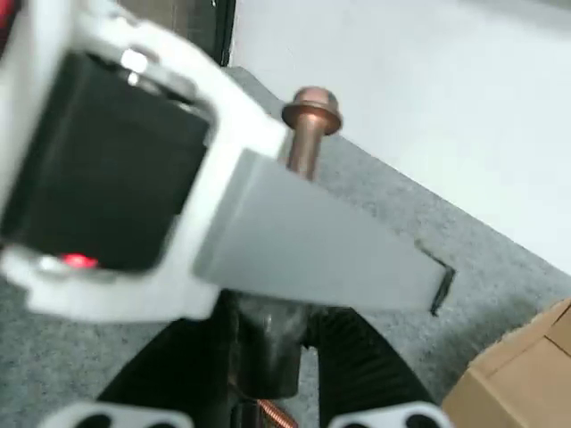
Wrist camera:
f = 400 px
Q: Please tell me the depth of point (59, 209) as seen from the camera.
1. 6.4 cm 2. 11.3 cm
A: 1. 6.4 cm
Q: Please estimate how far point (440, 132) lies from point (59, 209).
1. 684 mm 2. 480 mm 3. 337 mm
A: 2. 480 mm
